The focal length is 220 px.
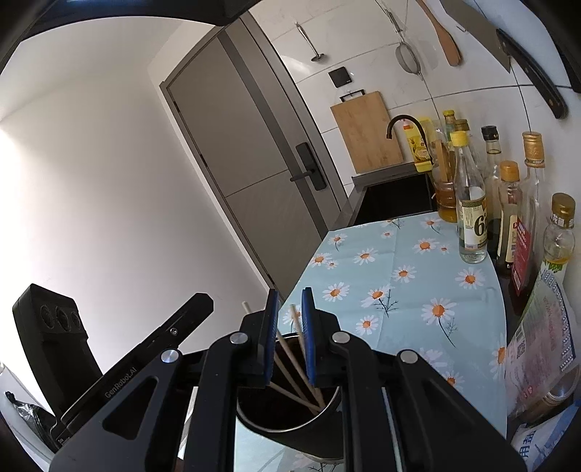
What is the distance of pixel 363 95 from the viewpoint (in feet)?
2.72

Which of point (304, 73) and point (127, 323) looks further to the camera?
point (127, 323)

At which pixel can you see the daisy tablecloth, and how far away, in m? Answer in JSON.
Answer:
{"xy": [399, 272], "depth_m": 0.431}

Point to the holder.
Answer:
(291,436)

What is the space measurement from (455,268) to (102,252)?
4.930 ft

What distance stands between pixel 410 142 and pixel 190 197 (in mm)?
1439

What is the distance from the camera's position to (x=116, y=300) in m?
0.96

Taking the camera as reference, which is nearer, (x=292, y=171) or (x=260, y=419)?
(x=260, y=419)

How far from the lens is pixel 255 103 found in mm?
1105

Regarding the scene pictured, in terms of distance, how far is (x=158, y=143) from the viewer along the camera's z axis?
1292 mm

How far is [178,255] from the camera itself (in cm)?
136.4

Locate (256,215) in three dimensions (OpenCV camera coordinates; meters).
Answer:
(-0.224, -0.183, 1.580)

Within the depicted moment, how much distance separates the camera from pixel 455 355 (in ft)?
0.71

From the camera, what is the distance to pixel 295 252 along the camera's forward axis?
1.62 meters

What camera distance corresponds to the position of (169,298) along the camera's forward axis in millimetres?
1250

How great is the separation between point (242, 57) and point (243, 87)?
0.647ft

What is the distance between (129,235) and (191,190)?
23.02 inches

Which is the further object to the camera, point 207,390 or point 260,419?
point 260,419

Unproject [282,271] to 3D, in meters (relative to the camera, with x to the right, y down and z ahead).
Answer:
(-0.048, 0.248, 1.798)
